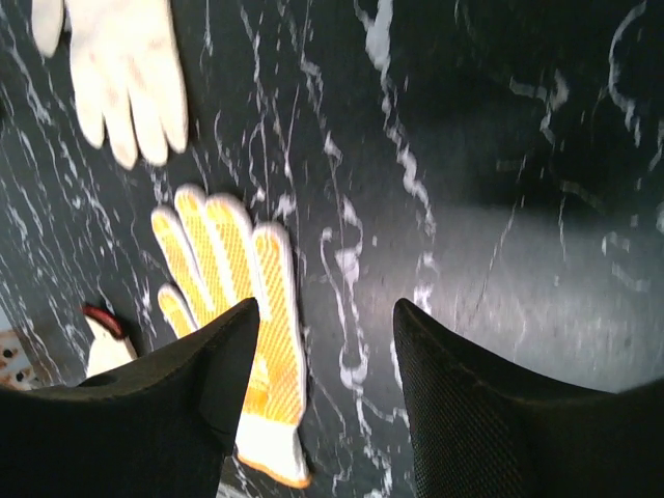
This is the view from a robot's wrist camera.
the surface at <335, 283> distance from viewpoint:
9.0 in
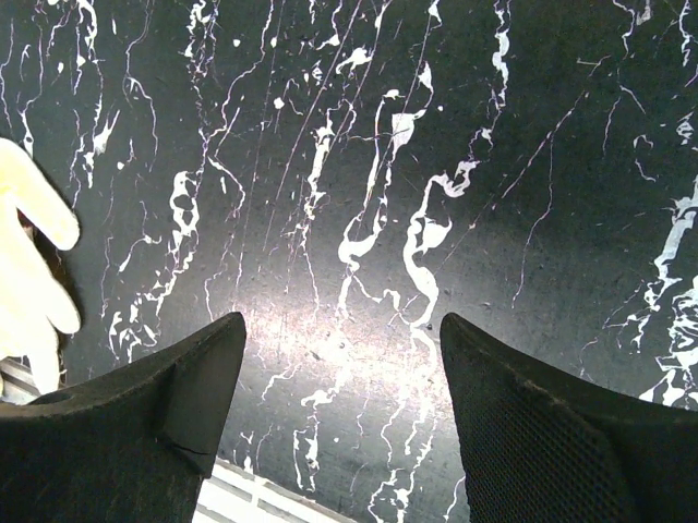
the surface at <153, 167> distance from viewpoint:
11.9 in
